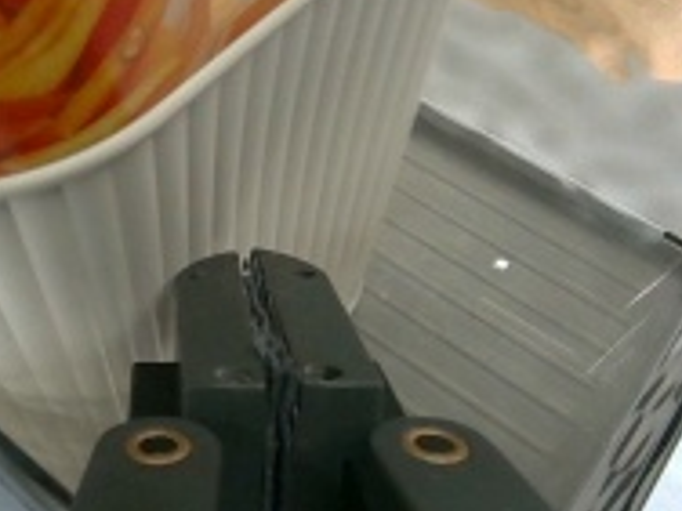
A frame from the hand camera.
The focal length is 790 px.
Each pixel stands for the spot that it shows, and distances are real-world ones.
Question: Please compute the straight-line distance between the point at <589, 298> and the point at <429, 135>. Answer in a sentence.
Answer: Between the point at <589, 298> and the point at <429, 135>, the distance is 5.9cm.

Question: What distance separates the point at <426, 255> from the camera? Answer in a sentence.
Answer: From the lens, the point at <426, 255> is about 20.5cm away.

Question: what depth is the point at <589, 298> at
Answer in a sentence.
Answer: The point at <589, 298> sits 20.5cm from the camera.

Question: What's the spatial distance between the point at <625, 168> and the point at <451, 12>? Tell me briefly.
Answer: Straight-line distance, the point at <625, 168> to the point at <451, 12>: 5.7cm.

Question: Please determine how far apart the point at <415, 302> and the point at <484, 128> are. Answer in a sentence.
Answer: The direct distance between the point at <415, 302> and the point at <484, 128> works out to 5.7cm.

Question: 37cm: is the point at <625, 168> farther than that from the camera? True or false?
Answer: false

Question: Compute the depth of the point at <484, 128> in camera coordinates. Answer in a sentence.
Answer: The estimated depth of the point at <484, 128> from the camera is 22.6cm.

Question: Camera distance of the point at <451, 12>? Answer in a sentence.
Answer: The point at <451, 12> is at a depth of 20.6cm.

